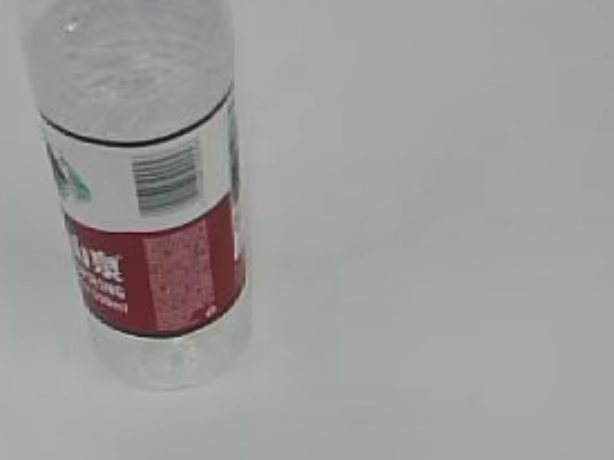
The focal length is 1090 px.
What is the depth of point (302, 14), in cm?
56.4
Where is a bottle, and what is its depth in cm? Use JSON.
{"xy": [126, 30], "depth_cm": 30.3}
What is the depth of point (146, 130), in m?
0.320
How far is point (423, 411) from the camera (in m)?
0.406
